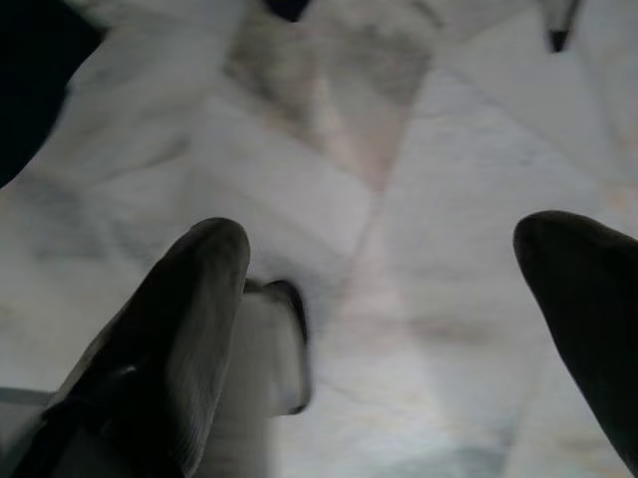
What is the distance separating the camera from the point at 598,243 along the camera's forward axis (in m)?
0.076

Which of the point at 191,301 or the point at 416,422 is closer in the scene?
the point at 191,301

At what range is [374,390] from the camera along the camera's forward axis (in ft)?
1.979

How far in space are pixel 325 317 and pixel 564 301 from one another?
531 millimetres

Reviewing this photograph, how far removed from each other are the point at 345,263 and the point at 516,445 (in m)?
0.388

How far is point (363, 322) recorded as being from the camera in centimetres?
60.5

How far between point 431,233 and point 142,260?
44.6 centimetres

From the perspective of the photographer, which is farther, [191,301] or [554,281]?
[554,281]

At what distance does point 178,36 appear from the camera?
79.7 cm

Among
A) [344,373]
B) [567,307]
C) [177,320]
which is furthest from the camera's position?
[344,373]

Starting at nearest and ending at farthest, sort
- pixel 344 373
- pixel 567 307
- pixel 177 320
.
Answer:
1. pixel 177 320
2. pixel 567 307
3. pixel 344 373

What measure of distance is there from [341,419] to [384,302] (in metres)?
0.189

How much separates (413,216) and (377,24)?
306 millimetres

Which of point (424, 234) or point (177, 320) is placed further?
point (424, 234)

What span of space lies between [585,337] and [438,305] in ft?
1.836

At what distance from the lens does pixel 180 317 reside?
62 mm

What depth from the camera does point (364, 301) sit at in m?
0.605

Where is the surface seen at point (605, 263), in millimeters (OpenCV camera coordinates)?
(51, 6, 71)

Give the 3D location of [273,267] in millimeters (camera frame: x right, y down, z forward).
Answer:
(-70, 52, 595)

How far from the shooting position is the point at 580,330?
78 mm

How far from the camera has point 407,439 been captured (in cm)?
60.3

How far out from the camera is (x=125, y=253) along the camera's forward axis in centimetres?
61.5

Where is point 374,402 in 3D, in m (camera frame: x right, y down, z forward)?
(0.082, 0.260, 0.602)
